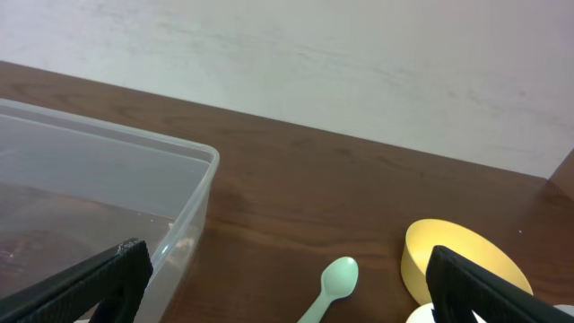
**Compute the x-y correction (end-effector frame, no approach) needed to point the gripper at the spoon. (in inches)**
The move is 2.2 inches to the right and 6.3 inches down.

**how far do the fingers have to go forward to get to the container at 106,182
(in inches)**
Still 8.2 inches.

**From the fingertips, how far forward (along the gripper axis) is the spoon (inches)?**
Approximately 5.9 inches.

**Figure out whether the container at 106,182 lies left or right of the hand.**
Left, judging by the image.

